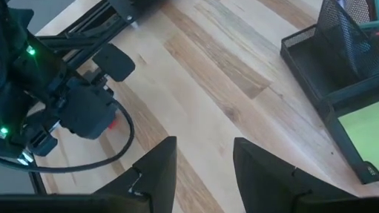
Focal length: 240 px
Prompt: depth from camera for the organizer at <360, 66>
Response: 284 mm

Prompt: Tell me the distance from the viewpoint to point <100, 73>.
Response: 338 mm

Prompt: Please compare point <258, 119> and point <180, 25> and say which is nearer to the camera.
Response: point <258, 119>

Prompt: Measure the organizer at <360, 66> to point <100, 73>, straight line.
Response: 331 mm

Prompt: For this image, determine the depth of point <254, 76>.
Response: 374 mm

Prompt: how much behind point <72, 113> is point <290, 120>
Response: 55 mm

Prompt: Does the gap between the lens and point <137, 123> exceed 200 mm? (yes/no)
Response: yes

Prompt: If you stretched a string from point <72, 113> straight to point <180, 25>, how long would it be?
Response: 260 mm

